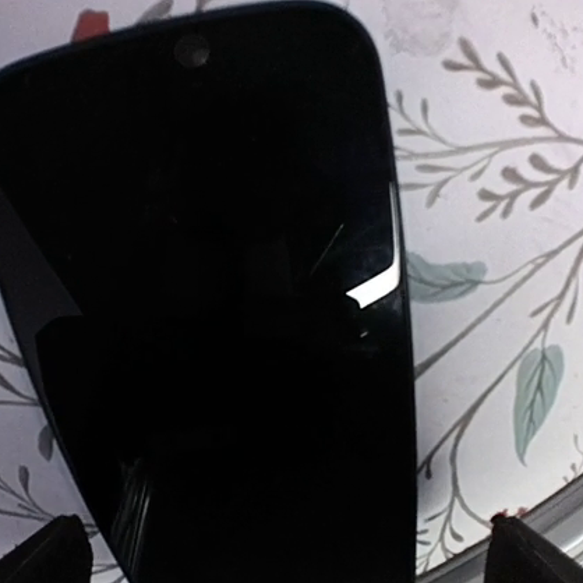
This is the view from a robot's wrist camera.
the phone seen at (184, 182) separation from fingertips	7.7 centimetres
